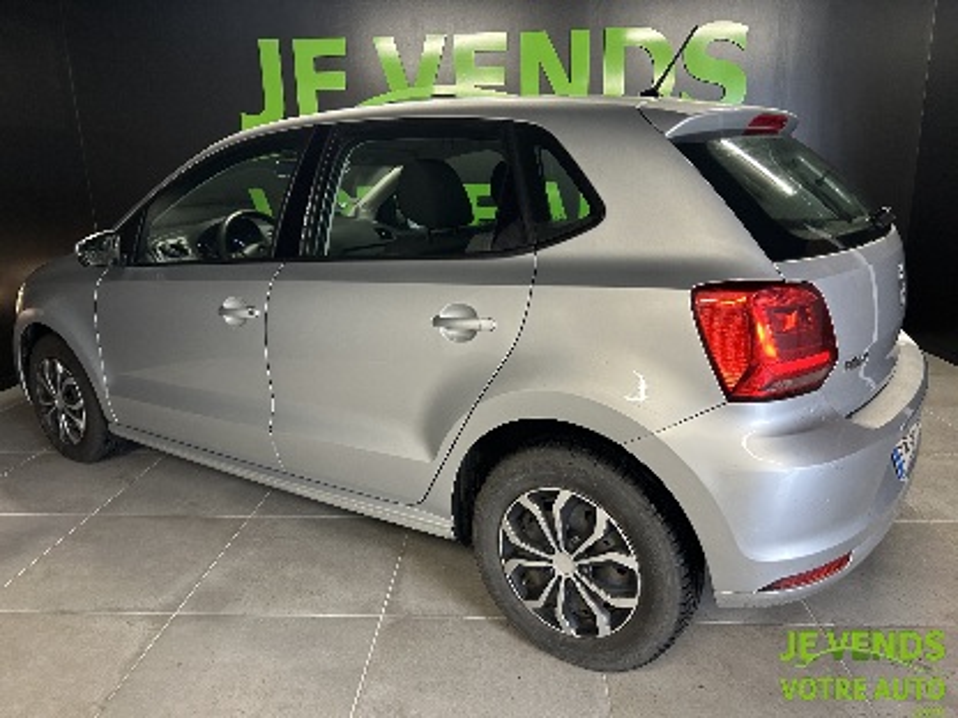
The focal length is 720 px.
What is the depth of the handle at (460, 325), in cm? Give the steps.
Edges: (444, 307), (492, 332)
Actual size ≈ 13.2 cm
Size in the image = √((492 − 444)² + (332 − 307)²) = 54 px
Depth = focal length × actual size ÷ size in the image = 720 × 13.2 ÷ 54 = 176.0 cm
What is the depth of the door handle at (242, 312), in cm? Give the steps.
Edges: (222, 301), (258, 318)
Actual size ≈ 12.3 cm
Size in the image = √((258 − 222)² + (318 − 301)²) = 40 px
Depth = focal length × actual size ÷ size in the image = 720 × 12.3 ÷ 40 = 221.4 cm
